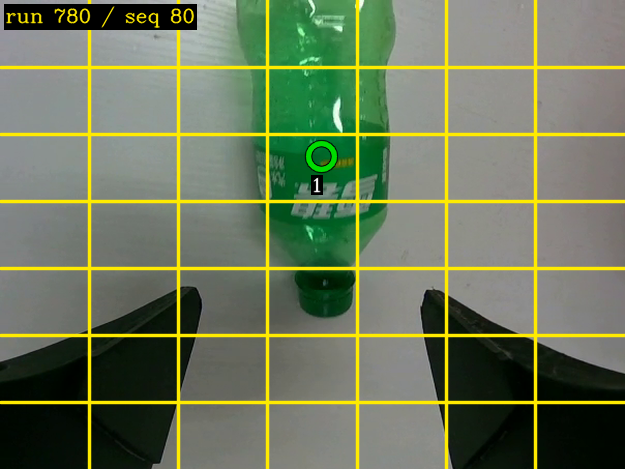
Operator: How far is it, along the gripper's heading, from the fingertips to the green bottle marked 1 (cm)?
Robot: Approx. 4.8 cm.
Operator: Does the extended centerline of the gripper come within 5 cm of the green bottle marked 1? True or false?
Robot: true
